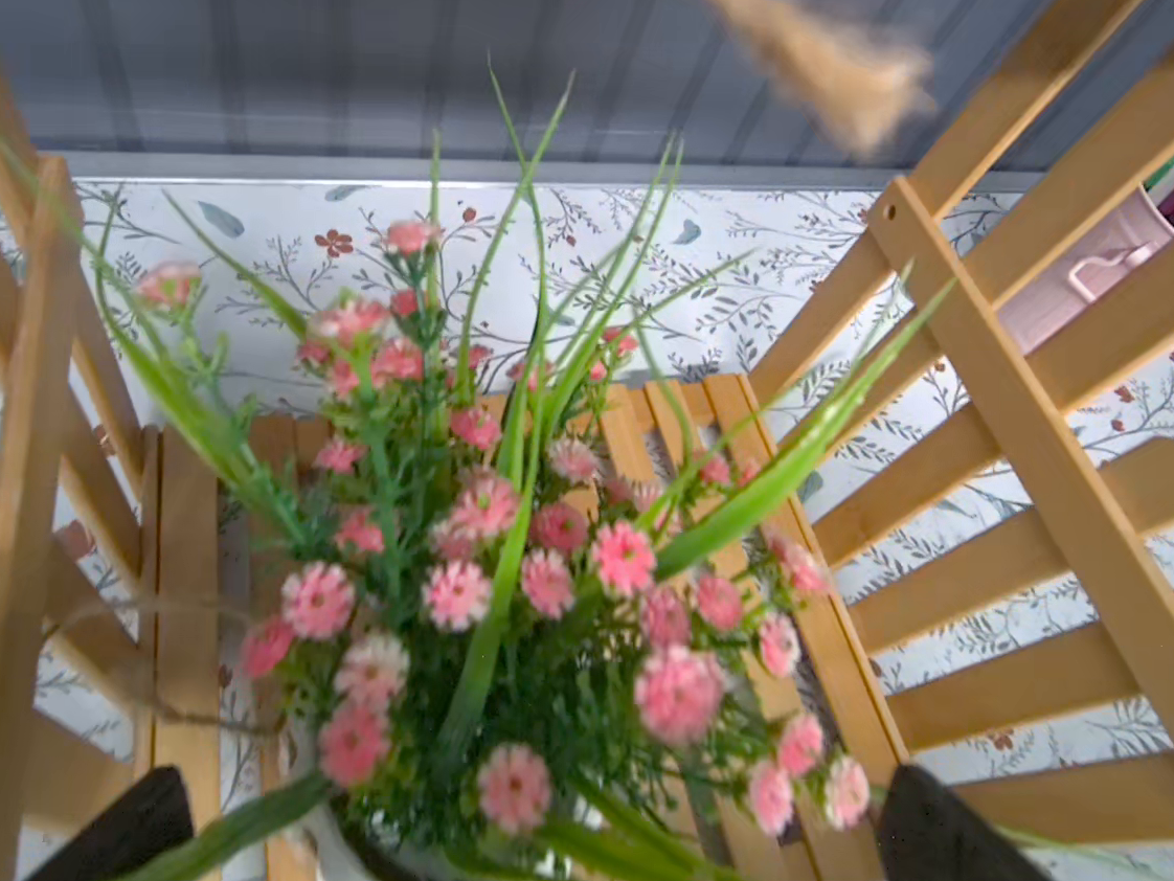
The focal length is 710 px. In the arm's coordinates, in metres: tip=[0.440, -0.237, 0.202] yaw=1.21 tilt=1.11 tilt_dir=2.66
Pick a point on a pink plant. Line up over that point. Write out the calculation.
Pink plant: pixel (515, 788)
Where the gripper would land: (516, 809)
Gap right in the picture ≈ 0.000 m
Gap up in the picture ≈ 0.002 m
Picture right, in the arm's axes = (cos(yaw), sin(yaw)) = (cos(1.21), sin(1.21)) = (0.353, 0.936)
Picture up, in the arm's axes = (-sin(yaw), cos(yaw)) = (-0.936, 0.353)
Move = gap right * picture right + gap up * picture up = 0.000 * (0.353, 0.936) + 0.002 * (-0.936, 0.353) = (-0.002, 0.001) m
New position = tip + move = (0.440, -0.237) + (-0.002, 0.001) = (0.438, -0.236) m
Length of the move = sqrt((-0.002)^2 + 0.001^2) = 0.002 m
Already lined up (within 0.02 m)? 0.002 < 0.02, so yes
